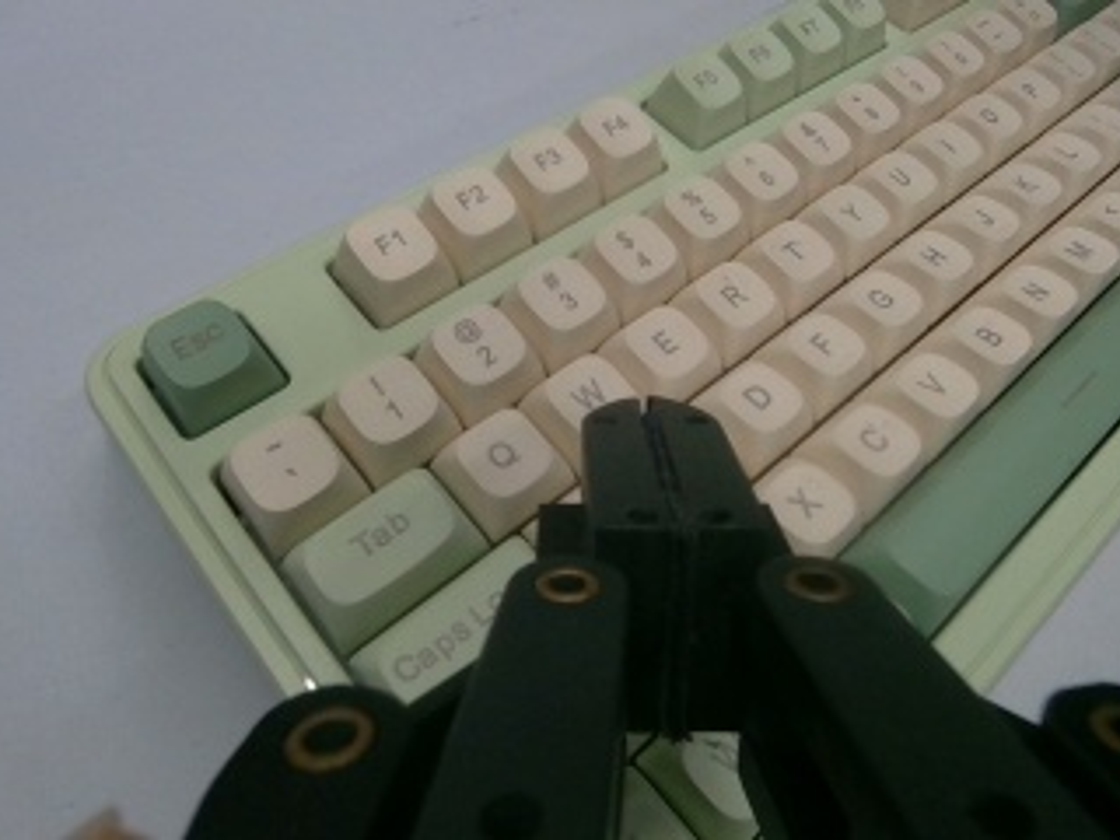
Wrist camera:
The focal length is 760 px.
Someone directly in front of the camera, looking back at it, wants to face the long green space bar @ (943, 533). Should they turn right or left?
Left
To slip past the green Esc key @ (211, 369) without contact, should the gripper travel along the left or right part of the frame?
Right
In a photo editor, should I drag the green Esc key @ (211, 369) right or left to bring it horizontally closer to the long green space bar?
Right
